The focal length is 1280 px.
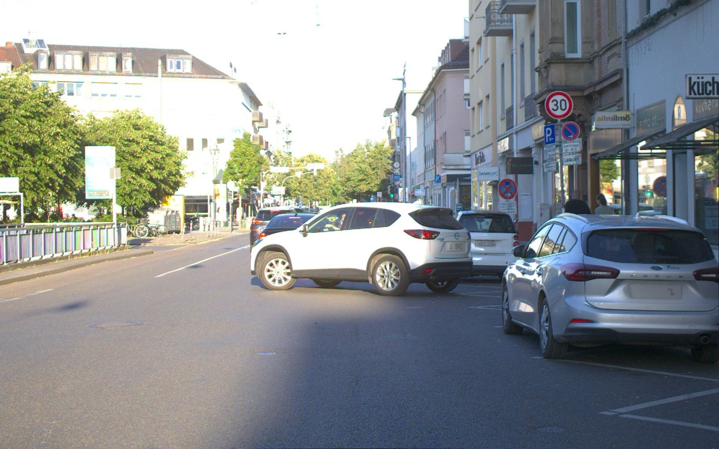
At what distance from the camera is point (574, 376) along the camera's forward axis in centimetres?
1156

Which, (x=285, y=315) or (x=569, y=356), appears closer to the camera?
(x=569, y=356)

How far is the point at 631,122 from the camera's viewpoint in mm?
28635

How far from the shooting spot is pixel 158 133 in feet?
245

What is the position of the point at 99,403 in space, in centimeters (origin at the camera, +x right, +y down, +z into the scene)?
(-198, 140, 982)

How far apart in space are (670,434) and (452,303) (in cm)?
1228

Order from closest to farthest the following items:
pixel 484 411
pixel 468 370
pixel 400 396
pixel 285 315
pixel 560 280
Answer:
pixel 484 411 → pixel 400 396 → pixel 468 370 → pixel 560 280 → pixel 285 315

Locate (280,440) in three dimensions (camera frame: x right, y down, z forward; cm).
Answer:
(-49, 142, 828)

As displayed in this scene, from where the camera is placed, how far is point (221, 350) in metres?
13.6

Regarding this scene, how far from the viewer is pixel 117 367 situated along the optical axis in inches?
478

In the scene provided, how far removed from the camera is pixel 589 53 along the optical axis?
34.0 metres

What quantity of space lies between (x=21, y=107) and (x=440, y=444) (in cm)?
5294

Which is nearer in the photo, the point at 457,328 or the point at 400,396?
the point at 400,396

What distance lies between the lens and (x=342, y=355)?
516 inches

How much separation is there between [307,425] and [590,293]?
4.21 meters

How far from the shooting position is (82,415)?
9.21m

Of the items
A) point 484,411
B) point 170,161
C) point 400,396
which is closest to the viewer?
point 484,411

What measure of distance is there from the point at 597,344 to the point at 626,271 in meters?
0.89

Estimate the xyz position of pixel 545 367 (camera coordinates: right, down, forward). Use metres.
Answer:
(1.80, 1.40, 12.24)

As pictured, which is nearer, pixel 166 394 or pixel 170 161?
pixel 166 394

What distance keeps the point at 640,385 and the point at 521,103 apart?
4239 centimetres

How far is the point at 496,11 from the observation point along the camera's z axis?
61939 millimetres

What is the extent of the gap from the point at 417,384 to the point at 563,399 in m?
1.33
